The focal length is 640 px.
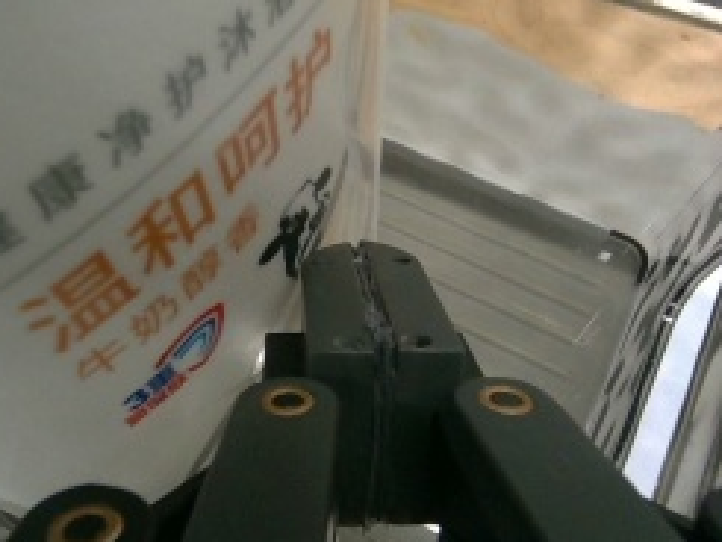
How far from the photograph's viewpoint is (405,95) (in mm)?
193

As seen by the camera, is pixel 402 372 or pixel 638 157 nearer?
pixel 402 372

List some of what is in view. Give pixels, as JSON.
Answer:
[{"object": "white bottle", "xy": [13, 154]}]

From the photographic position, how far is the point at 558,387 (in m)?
0.176

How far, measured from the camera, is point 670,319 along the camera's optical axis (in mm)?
151

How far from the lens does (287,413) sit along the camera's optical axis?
2.71 inches

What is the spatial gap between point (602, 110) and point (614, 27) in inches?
0.92

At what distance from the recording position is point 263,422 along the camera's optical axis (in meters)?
0.067

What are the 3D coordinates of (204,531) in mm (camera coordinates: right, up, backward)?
(-13, -22, -53)

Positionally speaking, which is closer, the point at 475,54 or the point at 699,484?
the point at 699,484

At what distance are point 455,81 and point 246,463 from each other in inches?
5.58

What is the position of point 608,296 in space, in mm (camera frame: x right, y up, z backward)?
(69, -7, -188)

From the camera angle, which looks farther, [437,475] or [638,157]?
[638,157]

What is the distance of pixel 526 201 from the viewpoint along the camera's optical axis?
20.1 cm

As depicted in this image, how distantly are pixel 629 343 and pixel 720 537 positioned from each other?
0.120 meters

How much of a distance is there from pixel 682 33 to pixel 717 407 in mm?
84

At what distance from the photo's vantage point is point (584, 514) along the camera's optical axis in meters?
0.058

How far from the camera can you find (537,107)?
0.173 metres
